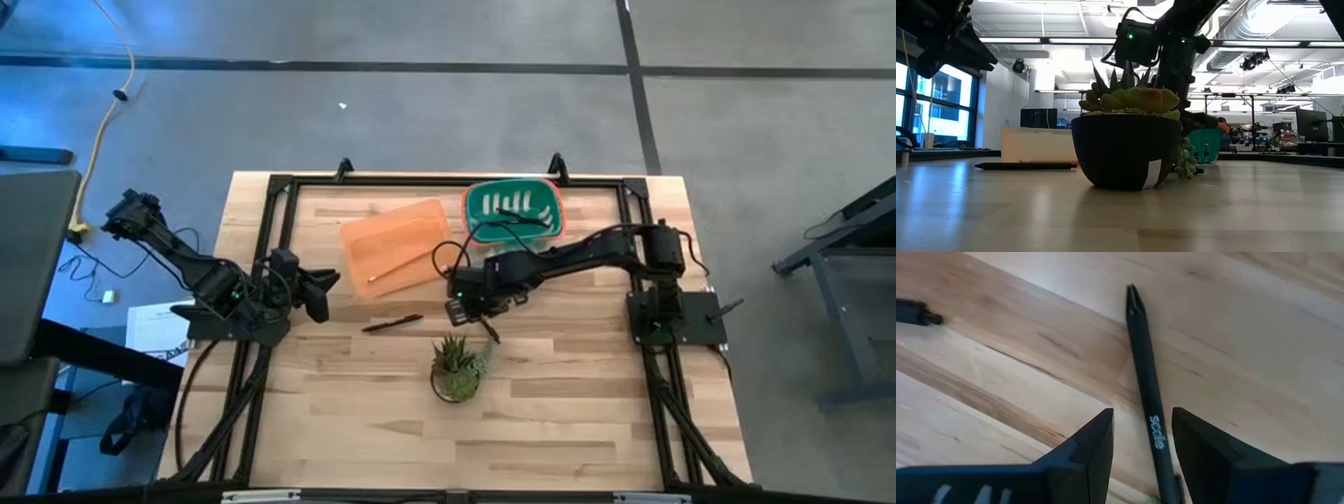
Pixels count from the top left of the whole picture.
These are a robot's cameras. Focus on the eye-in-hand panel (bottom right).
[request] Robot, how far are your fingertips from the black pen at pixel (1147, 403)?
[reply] 0.7 cm.
